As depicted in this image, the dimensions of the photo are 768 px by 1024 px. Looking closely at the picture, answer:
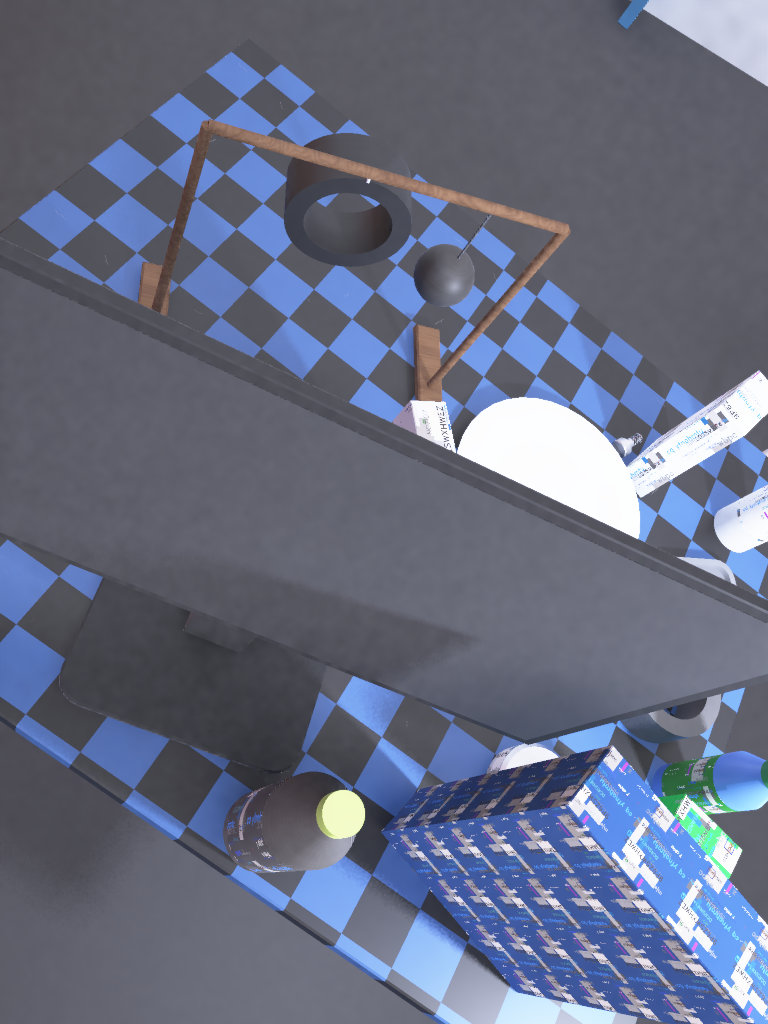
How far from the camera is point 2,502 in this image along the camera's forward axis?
60.9 centimetres

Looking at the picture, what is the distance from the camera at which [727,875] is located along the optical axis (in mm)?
725

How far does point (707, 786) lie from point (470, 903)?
0.271 metres

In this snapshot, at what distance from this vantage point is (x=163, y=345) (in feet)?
1.303

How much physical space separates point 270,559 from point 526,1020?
515 mm

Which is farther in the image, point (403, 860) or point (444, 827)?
point (403, 860)

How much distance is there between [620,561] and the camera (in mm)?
457

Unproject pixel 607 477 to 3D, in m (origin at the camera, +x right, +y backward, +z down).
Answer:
(0.266, -1.046, -0.041)

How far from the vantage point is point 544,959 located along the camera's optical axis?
70.2cm

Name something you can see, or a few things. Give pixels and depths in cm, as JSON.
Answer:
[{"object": "box", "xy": [701, 435], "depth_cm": 95.8}, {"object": "monitor", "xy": [316, 548], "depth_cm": 54.0}]

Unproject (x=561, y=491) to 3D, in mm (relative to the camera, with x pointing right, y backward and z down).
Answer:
(206, -1020, -24)

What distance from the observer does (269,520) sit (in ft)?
1.718

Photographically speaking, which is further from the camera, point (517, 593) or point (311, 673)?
point (311, 673)

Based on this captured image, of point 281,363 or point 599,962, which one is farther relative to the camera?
point 281,363

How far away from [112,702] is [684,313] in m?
2.208

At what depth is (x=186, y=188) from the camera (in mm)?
702

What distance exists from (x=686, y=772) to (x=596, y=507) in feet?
1.017

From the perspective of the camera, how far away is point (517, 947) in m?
0.727
